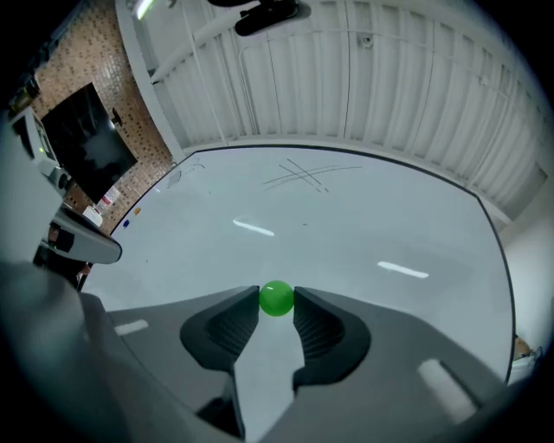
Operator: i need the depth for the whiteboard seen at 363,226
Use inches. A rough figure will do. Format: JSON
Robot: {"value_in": 7}
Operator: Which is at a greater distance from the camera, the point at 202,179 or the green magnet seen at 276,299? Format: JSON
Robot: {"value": "point at 202,179"}
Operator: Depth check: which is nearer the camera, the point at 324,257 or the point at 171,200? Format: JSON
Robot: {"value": "point at 324,257"}
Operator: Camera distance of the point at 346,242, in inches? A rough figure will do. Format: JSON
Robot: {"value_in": 7}
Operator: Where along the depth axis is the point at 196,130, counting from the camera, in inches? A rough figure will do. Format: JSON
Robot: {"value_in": 72}
